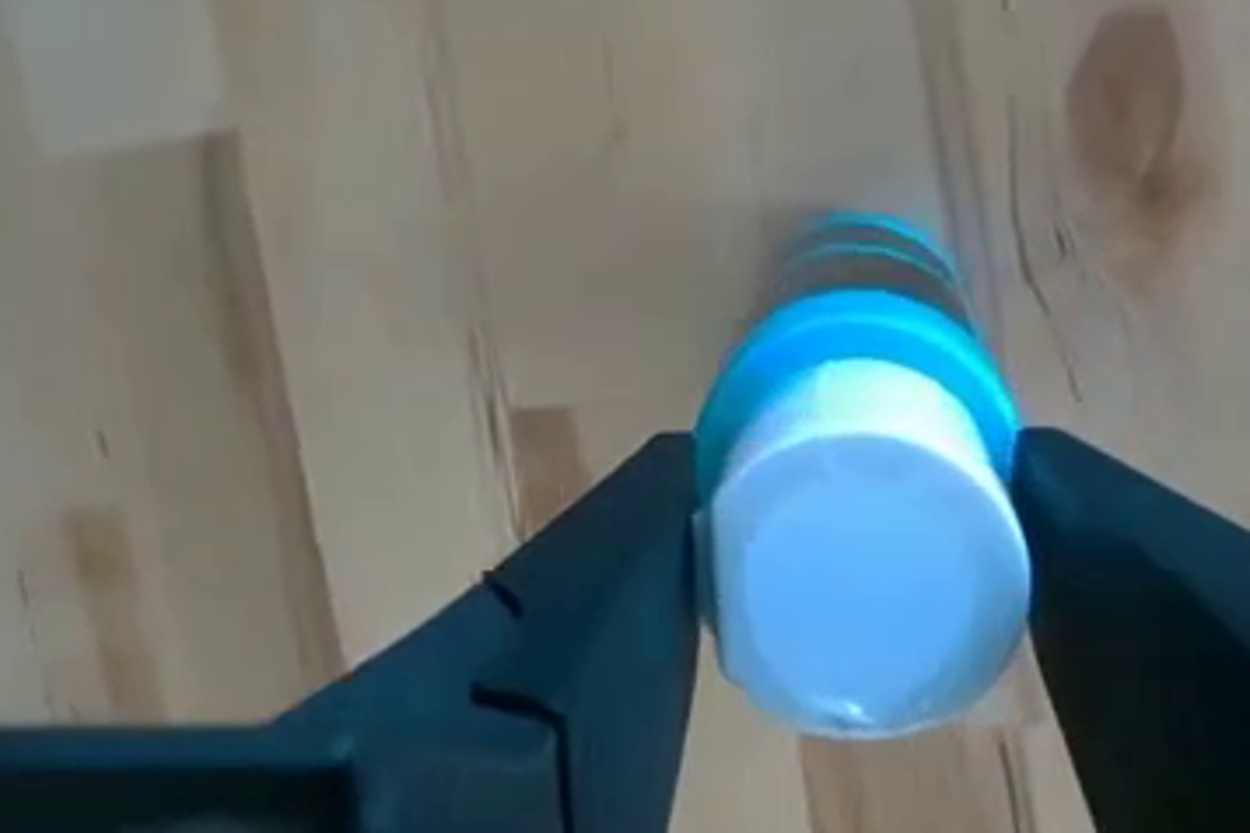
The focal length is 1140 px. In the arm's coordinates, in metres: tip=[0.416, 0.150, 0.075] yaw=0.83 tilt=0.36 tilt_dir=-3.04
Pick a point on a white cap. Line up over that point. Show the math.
White cap: pixel (866, 540)
Going straight down, the gripper lands at: (876, 470)
Gap right in the image ≈ 0.004 m
Gap up in the image ≈ 0.002 m
Image right, in the arm's axes = (cos(yaw), sin(yaw)) = (cos(0.83), sin(0.83)) = (0.675, 0.738)
Image up, in the arm's axes = (-sin(yaw), cos(yaw)) = (-0.738, 0.675)
Move = gap right × image right + gap up × image up = 0.004 × (0.675, 0.738) + 0.002 × (-0.738, 0.675) = (0.001, 0.004) m
Goal = tip + move = (0.416, 0.150) + (0.001, 0.004) = (0.417, 0.154) m
Distance to move = √(0.001² + 0.004²) = 0.004 m
Already lined up (within 0.02 m)? 0.004 < 0.02, so yes
